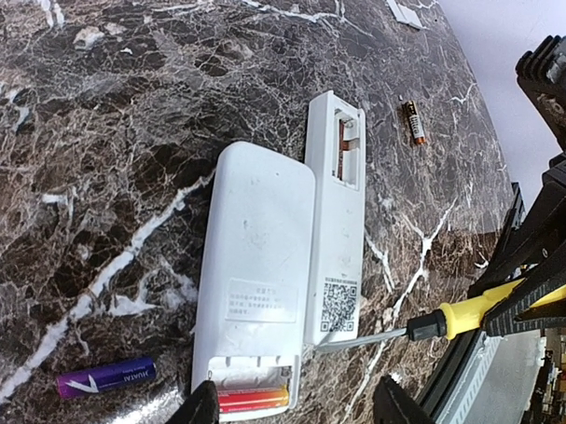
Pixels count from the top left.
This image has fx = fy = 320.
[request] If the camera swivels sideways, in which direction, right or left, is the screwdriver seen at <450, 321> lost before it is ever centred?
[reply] left
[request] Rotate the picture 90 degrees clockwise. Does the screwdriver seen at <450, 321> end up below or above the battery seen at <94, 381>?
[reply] below
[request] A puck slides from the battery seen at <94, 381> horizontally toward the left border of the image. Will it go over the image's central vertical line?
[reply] no
